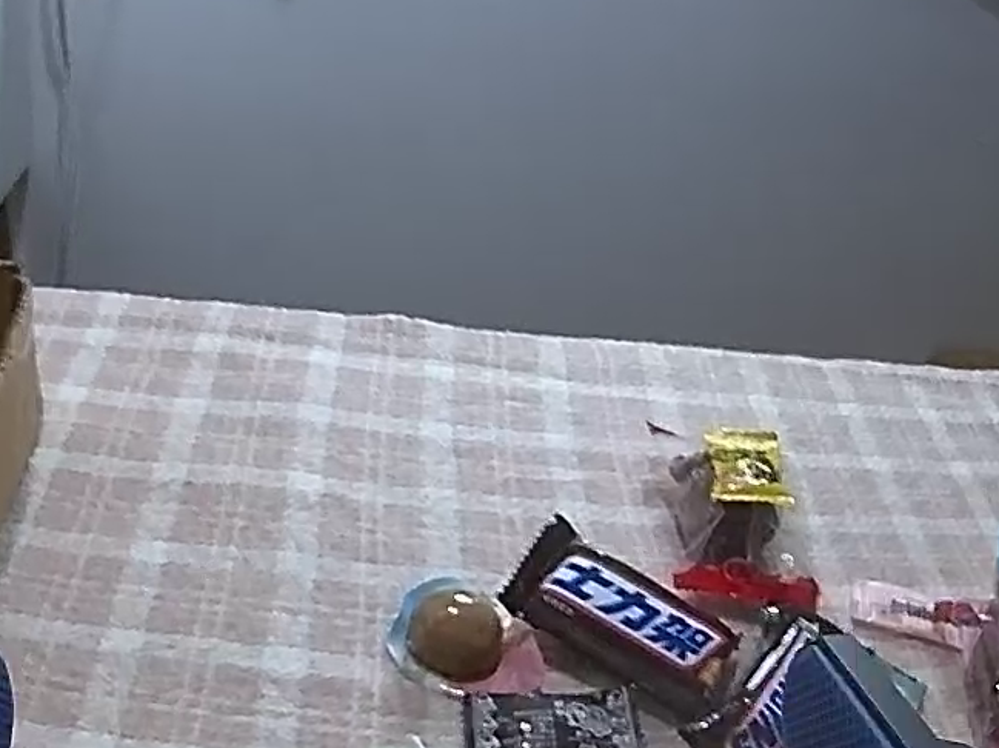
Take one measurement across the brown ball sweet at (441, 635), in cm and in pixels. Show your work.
Physical size ≈ 2.8 cm
Opposite edges: (407, 635), (502, 635)
Size in the image = 502 - 407 = 95 px
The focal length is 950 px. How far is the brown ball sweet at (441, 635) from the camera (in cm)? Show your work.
Depth = focal length · physical size / size in the image = 950 · 2.8 / 95 = 28.0 cm
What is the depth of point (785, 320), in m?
0.908
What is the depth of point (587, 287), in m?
0.883
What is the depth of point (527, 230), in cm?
85.0
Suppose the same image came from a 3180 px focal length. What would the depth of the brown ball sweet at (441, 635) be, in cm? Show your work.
Depth = focal length · physical size / size in the image = 3180 · 2.8 / 95 = 93.7 cm
